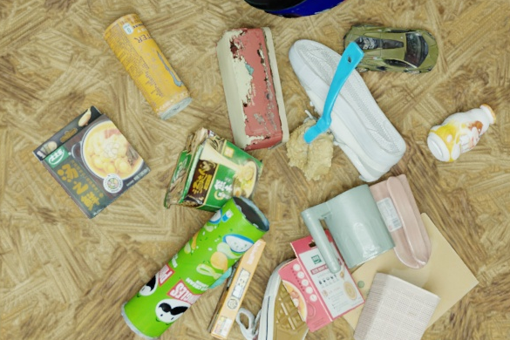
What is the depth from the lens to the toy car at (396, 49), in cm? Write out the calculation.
Edges: (345, 44), (438, 50)
True span parallel to the image plane ≈ 14.4 cm
Span in pixels = sqrt((438 - 345)^2 + (50 - 44)^2) = 93 px
Focal length ≈ 800 px
Distance = focal length * true span / span in pixels = 800 * 14.4 / 93 = 123.9 cm
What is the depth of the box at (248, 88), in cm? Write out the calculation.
Edges: (241, 28), (262, 149)
True span parallel to the image plane ≈ 17.8 cm
Span in pixels = sqrt((262 - 241)^2 + (149 - 28)^2) = 123 px
Distance = focal length * true span / span in pixels = 800 * 17.8 / 123 = 115.8 cm
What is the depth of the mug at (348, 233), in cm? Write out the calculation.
Edges: (332, 198), (363, 264)
True span parallel to the image plane ≈ 10.8 cm
Span in pixels = sqrt((363 - 332)^2 + (264 - 198)^2) = 73 px
Distance = focal length * true span / span in pixels = 800 * 10.8 / 73 = 118.4 cm
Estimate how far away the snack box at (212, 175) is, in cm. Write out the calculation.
Edges: (205, 128), (177, 205)
True span parallel to the image plane ≈ 11.8 cm
Span in pixels = sqrt((205 - 177)^2 + (205 - 128)^2) = 82 px
Distance = focal length * true span / span in pixels = 800 * 11.8 / 82 = 115.1 cm
